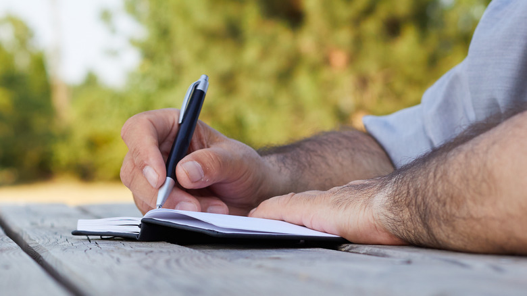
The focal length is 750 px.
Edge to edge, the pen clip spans 5 millimeters.
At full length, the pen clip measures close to 47 millimeters.
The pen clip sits 735 millimeters from the camera.
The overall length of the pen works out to 134 millimeters.
